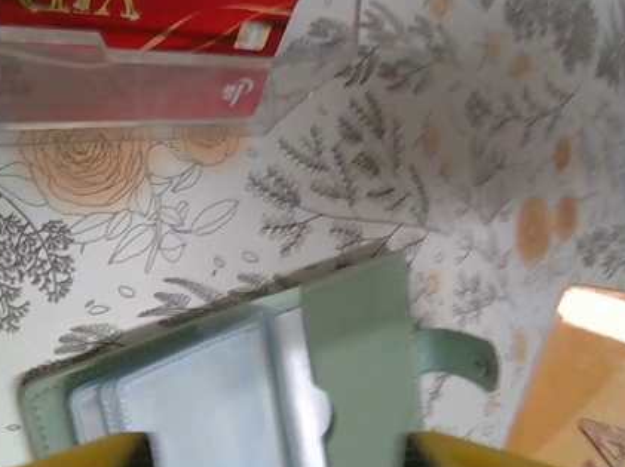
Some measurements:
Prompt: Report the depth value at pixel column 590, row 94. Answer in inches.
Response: 14.9 inches, roughly.

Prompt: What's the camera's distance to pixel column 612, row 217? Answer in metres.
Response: It's 0.411 metres away.

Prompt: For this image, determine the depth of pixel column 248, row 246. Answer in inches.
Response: Somewhere near 8.0 inches.

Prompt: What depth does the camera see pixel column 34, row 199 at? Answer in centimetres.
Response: 15.5 centimetres.

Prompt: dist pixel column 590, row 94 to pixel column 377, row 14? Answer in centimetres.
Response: ~20.0 centimetres

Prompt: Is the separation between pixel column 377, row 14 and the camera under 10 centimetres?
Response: No

